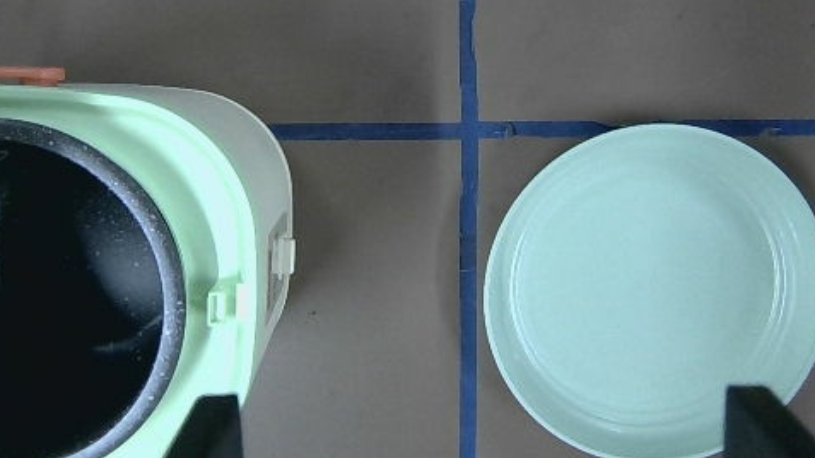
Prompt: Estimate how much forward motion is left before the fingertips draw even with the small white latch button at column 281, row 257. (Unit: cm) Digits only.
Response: 21.5

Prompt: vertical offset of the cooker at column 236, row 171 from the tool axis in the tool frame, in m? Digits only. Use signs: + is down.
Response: -0.024

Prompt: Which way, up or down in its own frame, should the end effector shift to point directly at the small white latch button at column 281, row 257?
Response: down

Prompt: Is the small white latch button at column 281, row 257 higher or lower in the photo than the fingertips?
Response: higher

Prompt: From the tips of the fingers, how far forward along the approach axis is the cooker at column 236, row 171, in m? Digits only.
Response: 0.157

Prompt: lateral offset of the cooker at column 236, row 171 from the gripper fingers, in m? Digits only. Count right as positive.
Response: -0.085

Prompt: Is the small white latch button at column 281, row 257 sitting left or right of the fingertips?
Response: left

